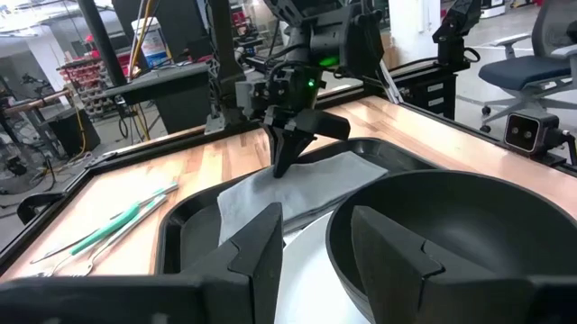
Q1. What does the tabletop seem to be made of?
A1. The tabletop seems to be made of wood.

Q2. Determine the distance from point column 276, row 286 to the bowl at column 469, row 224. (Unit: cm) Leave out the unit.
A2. 21.6

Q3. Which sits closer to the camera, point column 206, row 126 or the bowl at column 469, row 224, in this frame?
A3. bowl at column 469, row 224

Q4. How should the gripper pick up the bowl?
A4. Pinch the rim with one finger inside and one outside, then lift slowly while keeping it level.

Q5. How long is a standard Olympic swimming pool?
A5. A standard Olympic swimming pool is 50 metres long.

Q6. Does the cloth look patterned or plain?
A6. Plain, with a few soft folds

